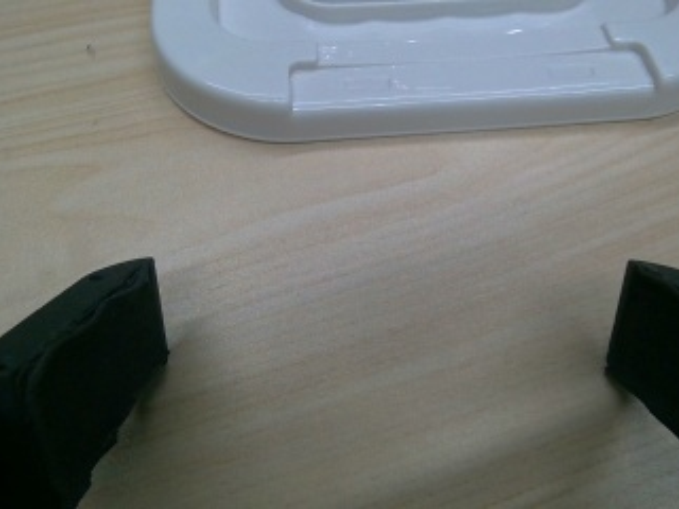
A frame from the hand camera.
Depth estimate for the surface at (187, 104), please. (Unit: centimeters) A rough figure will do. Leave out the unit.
12
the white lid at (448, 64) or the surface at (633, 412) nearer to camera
surface at (633, 412)
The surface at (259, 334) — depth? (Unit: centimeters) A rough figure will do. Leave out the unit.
10
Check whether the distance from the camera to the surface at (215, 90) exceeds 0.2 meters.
No.
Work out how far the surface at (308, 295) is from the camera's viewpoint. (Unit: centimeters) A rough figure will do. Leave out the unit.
10
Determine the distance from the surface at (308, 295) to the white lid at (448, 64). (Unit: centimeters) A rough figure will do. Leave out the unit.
7
